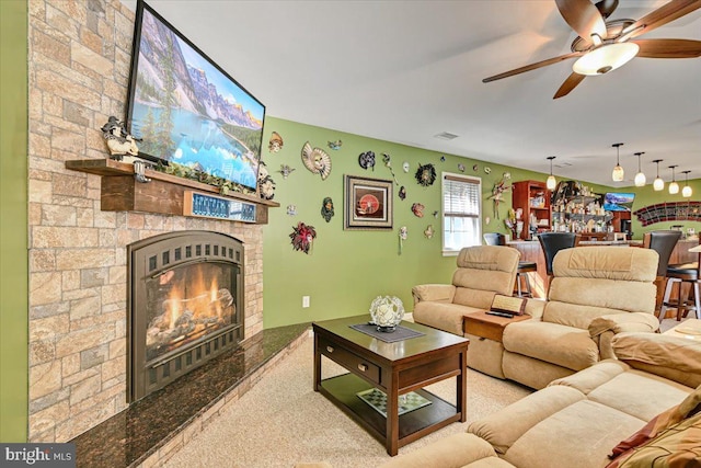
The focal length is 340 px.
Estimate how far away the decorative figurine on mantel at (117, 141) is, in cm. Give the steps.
Edges: (106, 121), (138, 157)
True size ~ 25.9 cm
Size in pixels = sqrt((138 - 106)**2 + (157 - 121)**2) = 48 px
Distance from the camera = focal length * true size / size in pixels = 340 * 25.9 / 48 = 183.5 cm
